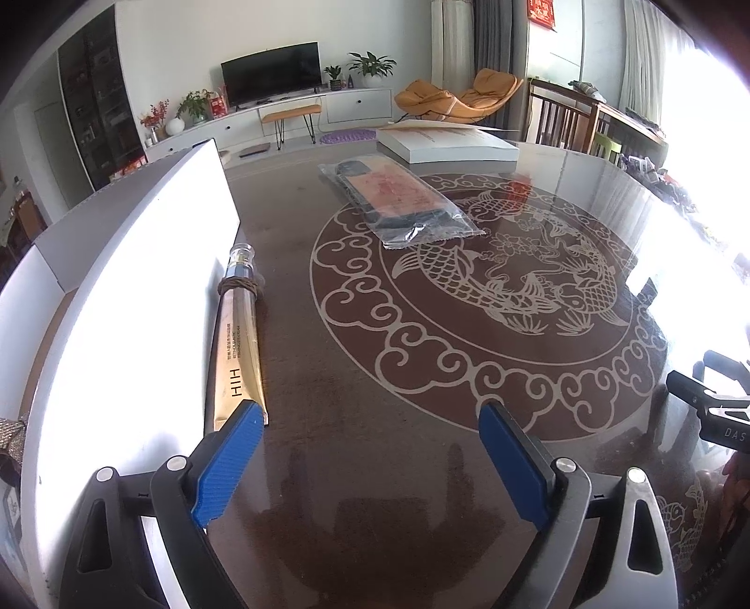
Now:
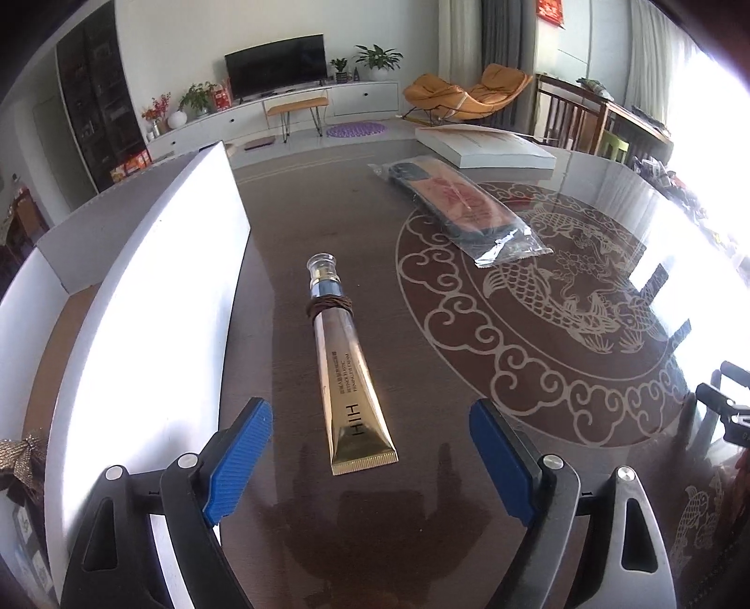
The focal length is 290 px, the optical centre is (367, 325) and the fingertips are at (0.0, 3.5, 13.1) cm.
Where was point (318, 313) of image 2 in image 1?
[225, 292]
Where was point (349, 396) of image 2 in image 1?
[233, 361]
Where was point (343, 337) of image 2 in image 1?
[239, 311]
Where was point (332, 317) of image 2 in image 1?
[234, 295]
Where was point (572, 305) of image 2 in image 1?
[497, 284]
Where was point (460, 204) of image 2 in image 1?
[390, 194]
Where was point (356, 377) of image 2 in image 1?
[242, 345]
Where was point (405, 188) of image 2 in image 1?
[342, 183]
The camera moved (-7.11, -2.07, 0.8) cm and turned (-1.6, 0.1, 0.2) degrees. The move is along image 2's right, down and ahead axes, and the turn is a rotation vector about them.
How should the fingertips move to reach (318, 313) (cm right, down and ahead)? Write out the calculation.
Match in image 1: (225, 292)
Lens distortion: too large to triangulate
Depth ≈ 18.1 cm
Right of the camera = (x - centre x) * depth / focal length = (318 - 367) * 18.1 / 290 = -3.1 cm
Down from the camera = (y - centre y) * depth / focal length = (313 - 325) * 18.1 / 290 = -0.7 cm
From the fingertips = (right, down, depth) - fingertips = (-3.1, -0.7, 18.1) - (0.0, 3.5, 13.1) = (-3.1, -4.2, 5.0) cm
Between the fingers? no
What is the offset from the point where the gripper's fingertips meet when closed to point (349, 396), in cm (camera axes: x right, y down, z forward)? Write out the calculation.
Match in image 1: (233, 361)
Lens distortion: too large to triangulate
Depth ≈ 15.3 cm
Right of the camera = (x - centre x) * depth / focal length = (349 - 367) * 15.3 / 290 = -0.9 cm
Down from the camera = (y - centre y) * depth / focal length = (396 - 325) * 15.3 / 290 = 3.7 cm
From the fingertips = (right, down, depth) - fingertips = (-0.9, 3.7, 15.3) - (0.0, 3.5, 13.1) = (-0.9, 0.2, 2.2) cm
Between the fingers? no
